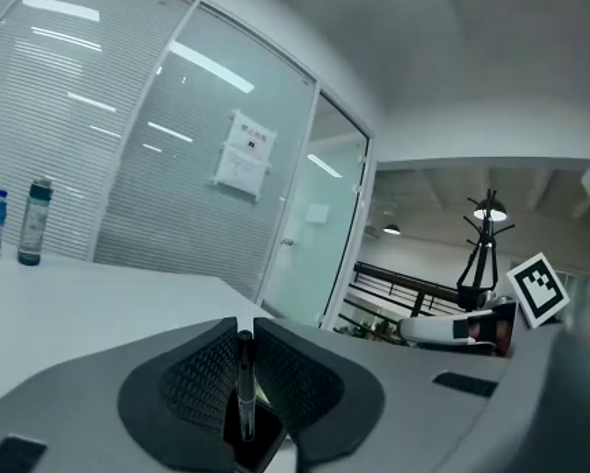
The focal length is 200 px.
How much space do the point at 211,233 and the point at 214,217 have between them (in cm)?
10.1

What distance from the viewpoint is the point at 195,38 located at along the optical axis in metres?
0.825

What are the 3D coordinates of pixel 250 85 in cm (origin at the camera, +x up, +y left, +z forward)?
(101.0, 25.7, 113.7)

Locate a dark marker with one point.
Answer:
[243, 390]

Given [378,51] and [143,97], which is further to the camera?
[378,51]

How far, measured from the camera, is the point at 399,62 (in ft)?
6.778

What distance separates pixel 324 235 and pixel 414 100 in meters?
2.047

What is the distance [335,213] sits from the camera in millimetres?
2266

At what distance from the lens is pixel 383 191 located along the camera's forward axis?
15.044 ft

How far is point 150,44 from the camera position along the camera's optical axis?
668mm

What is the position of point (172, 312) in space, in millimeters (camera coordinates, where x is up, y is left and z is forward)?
(-228, 337, 503)

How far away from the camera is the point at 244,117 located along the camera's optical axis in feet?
3.771

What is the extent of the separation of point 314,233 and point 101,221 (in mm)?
1989

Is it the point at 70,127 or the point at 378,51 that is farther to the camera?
the point at 378,51

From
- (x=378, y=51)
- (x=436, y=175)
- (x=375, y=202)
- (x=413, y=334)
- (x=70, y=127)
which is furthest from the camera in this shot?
(x=375, y=202)

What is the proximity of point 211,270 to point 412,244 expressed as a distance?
5565 mm

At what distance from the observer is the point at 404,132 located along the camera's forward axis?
220.3cm

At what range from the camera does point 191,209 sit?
41.12 inches
